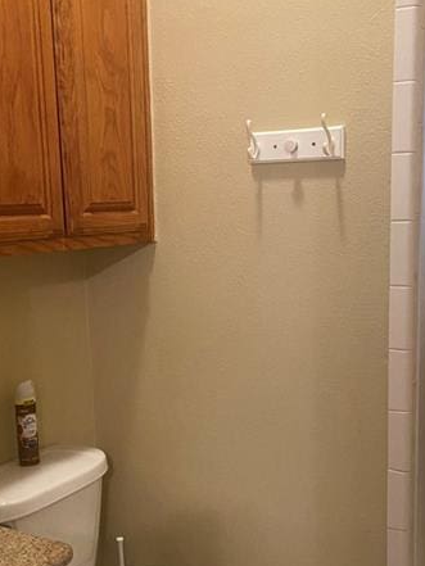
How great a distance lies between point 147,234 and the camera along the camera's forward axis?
1963 mm

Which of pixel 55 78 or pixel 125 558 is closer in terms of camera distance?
pixel 55 78

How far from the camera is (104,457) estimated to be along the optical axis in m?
1.92

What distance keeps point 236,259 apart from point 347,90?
488 mm

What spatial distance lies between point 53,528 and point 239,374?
609mm

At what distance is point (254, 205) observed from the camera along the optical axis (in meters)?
1.82

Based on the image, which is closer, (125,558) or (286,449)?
(286,449)

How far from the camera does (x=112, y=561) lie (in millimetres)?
2217

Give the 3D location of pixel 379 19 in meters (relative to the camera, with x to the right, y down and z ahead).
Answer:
(0.36, -0.57, 1.62)

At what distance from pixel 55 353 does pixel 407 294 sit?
99 cm

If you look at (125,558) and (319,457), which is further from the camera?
(125,558)

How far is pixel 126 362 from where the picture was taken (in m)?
2.10

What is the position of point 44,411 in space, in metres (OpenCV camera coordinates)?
(-0.47, 0.36, 2.01)

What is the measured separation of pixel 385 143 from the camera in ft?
5.39

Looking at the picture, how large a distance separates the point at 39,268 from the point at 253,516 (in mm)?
893

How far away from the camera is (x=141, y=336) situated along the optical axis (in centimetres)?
205

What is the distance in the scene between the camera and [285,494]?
187cm

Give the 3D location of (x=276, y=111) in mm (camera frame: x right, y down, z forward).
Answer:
(154, -410, 1769)

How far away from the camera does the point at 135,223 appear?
1.91m

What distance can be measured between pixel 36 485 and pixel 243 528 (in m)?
0.59

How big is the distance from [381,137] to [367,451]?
0.74 meters
